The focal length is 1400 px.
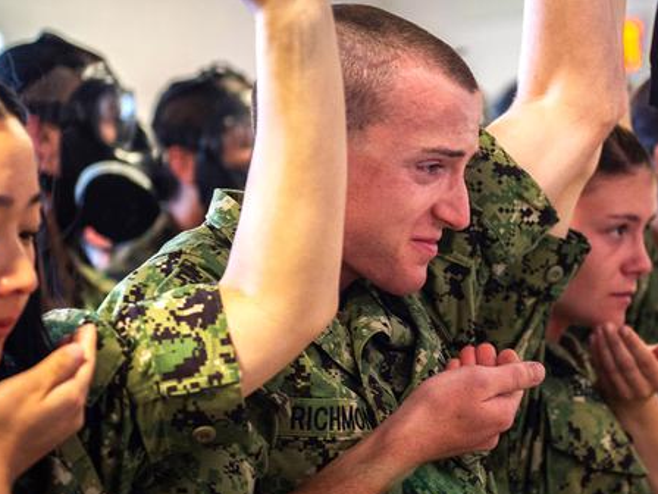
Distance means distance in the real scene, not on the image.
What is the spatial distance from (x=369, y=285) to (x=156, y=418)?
1.26 feet

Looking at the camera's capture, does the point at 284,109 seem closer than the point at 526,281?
Yes

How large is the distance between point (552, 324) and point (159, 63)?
8.34ft

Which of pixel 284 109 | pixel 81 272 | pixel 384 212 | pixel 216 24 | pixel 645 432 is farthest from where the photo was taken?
pixel 216 24

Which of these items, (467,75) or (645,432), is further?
(645,432)

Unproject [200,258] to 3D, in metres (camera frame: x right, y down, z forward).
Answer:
(-0.12, 0.01, 1.38)

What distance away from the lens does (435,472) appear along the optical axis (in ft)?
4.87

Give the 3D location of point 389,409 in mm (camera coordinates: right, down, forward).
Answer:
(64, 169, 1472)

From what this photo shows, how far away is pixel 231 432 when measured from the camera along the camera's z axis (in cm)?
127

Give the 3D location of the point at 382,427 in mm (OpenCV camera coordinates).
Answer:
(53, 175, 1372)

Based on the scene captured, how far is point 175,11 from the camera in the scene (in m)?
3.81

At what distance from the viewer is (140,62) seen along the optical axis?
13.9 ft

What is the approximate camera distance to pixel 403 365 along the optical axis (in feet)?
5.02

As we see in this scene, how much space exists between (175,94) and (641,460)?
142 centimetres

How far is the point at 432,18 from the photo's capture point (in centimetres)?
283

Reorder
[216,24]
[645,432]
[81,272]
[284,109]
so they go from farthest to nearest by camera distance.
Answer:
[216,24] > [81,272] > [645,432] > [284,109]

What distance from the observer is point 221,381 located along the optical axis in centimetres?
118

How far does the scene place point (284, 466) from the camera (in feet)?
4.52

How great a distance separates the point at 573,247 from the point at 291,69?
576 mm

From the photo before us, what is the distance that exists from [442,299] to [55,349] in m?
0.53

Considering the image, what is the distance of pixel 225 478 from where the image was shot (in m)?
1.27

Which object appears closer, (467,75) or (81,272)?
(467,75)

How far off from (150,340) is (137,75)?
3163mm
